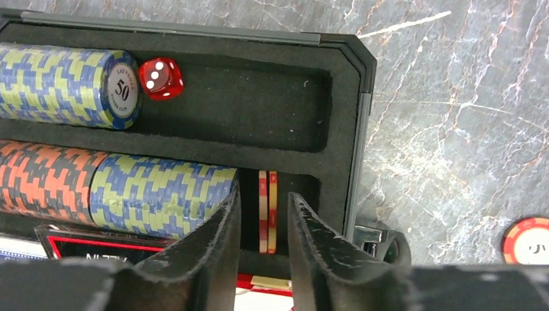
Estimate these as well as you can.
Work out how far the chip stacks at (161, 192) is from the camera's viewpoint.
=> 14.9 centimetres
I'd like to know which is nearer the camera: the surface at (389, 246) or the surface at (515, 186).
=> The surface at (389, 246)
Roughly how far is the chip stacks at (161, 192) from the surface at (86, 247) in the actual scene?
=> 5.0 centimetres
